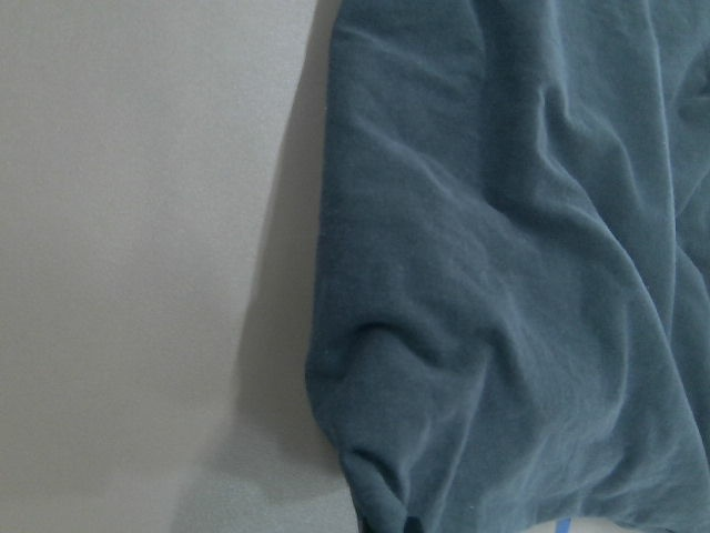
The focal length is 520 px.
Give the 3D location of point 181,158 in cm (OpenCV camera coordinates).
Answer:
(-5.3, -3.4, 15.8)

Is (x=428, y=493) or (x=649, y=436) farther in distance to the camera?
(x=649, y=436)

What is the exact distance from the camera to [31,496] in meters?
0.139

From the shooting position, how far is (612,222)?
23.0 centimetres

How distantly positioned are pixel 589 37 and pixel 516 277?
128 millimetres

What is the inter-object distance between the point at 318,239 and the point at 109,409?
8.1 cm

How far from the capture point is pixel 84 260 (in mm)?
145

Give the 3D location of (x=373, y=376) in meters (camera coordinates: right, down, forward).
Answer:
(0.005, 0.033, 0.160)

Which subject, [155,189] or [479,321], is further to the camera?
[479,321]

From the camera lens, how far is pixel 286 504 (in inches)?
6.93

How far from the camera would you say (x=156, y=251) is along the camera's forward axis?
155 millimetres

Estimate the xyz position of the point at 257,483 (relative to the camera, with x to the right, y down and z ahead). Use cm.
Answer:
(-3.2, 7.1, 17.1)

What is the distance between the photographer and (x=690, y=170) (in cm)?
28.1

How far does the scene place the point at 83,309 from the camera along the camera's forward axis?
14.5cm

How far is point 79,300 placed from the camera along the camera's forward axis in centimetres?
14.5

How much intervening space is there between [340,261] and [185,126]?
0.063 meters

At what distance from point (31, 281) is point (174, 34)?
0.272 feet

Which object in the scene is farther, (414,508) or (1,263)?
(414,508)

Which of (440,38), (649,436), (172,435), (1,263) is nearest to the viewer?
(1,263)

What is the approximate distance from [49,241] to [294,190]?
0.075m

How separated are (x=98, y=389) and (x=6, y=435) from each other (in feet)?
0.080

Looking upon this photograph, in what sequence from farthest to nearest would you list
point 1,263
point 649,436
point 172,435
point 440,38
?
point 649,436 → point 440,38 → point 172,435 → point 1,263

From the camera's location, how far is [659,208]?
0.240 m
